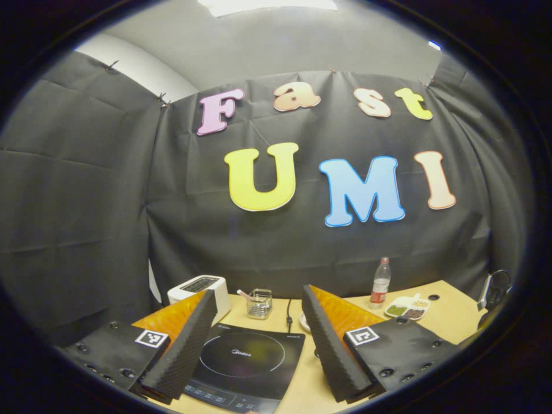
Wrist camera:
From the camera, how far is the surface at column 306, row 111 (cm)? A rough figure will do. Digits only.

85

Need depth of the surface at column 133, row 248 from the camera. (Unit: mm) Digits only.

738

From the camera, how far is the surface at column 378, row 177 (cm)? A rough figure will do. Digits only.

75

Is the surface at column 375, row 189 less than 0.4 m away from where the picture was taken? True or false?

False

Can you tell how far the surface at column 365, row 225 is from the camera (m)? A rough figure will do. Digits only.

0.74

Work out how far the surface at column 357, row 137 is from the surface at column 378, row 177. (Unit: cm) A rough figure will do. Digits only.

24

